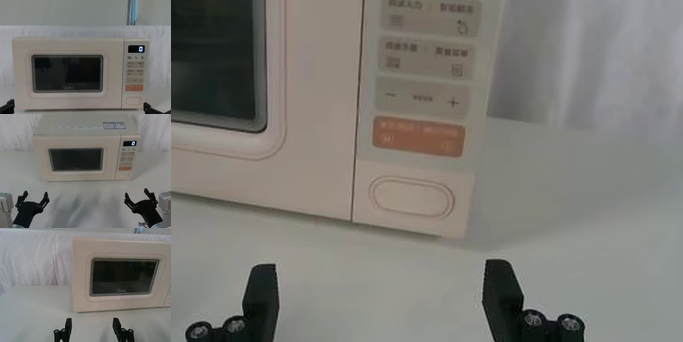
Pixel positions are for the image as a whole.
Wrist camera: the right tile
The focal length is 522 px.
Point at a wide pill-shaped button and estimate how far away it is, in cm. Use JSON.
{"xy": [413, 196], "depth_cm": 35.4}
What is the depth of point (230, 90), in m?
0.359
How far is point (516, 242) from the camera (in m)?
0.382
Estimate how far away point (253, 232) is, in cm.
37.4
